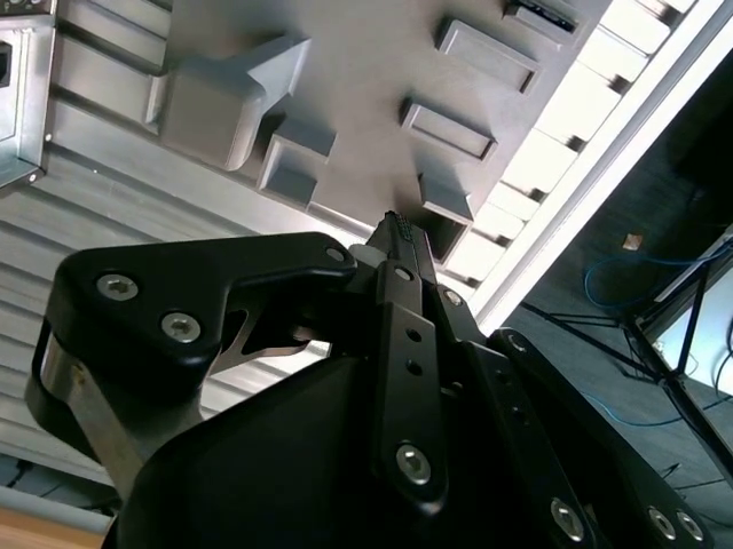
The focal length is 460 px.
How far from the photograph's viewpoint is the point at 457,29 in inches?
9.42

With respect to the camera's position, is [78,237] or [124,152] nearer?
[124,152]

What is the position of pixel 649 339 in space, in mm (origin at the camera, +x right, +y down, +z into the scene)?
(777, 187, 1226)

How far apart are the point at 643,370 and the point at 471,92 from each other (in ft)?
3.455

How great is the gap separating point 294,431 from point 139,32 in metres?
0.282

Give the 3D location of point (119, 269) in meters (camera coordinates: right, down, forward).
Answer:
(-0.043, 0.000, 0.079)

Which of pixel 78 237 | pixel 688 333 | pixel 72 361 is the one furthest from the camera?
pixel 688 333

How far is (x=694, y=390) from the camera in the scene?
142.2 centimetres

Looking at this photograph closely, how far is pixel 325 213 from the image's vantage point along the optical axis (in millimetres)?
319

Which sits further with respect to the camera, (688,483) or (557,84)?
(688,483)

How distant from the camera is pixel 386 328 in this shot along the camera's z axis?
92 millimetres

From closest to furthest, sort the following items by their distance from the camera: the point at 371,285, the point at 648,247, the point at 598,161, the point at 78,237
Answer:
the point at 371,285 < the point at 598,161 < the point at 78,237 < the point at 648,247

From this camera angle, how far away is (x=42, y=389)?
8.4 cm

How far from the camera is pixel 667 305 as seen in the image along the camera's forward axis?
1.162 m

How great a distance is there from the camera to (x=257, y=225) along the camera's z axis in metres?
0.326

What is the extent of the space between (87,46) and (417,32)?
0.196 m

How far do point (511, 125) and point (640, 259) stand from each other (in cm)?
121.3

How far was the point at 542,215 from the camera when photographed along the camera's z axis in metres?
0.312

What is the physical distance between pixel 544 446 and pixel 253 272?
6.4 cm

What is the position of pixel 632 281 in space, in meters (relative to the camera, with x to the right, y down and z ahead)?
(0.778, 0.033, 1.308)

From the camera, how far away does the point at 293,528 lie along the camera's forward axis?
0.056 meters

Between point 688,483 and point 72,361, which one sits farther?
point 688,483

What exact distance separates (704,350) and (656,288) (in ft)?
0.680
